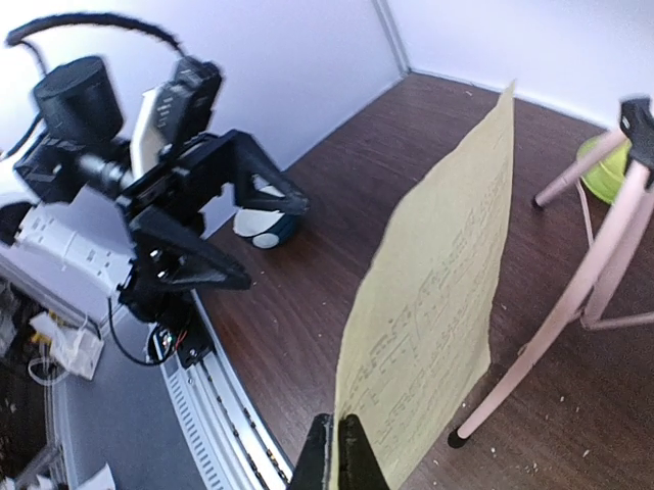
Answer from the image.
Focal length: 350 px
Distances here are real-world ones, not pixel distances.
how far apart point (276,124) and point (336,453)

73.6 centimeters

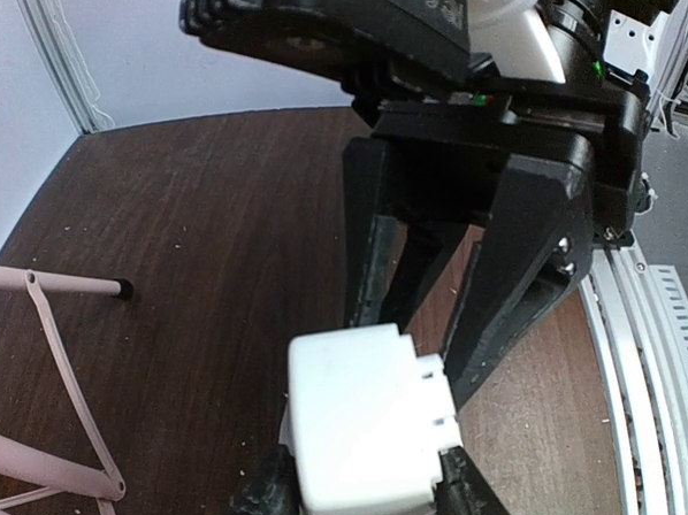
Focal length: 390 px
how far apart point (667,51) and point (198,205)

70.7 centimeters

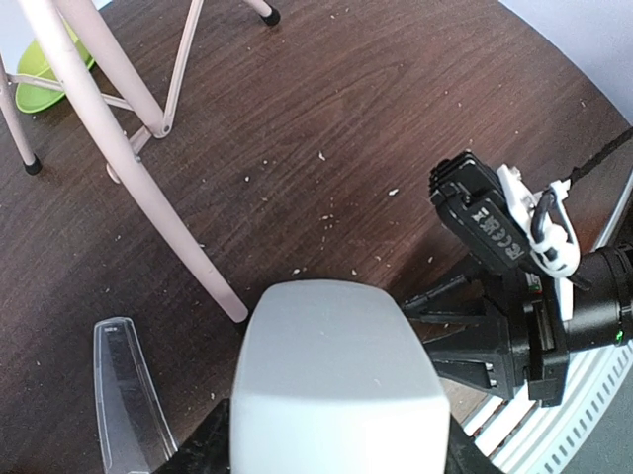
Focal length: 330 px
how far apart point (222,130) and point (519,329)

28.3 centimeters

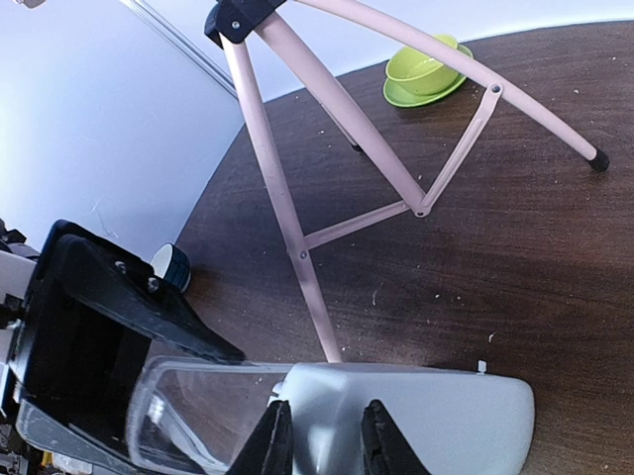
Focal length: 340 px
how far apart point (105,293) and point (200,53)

89.6 centimeters

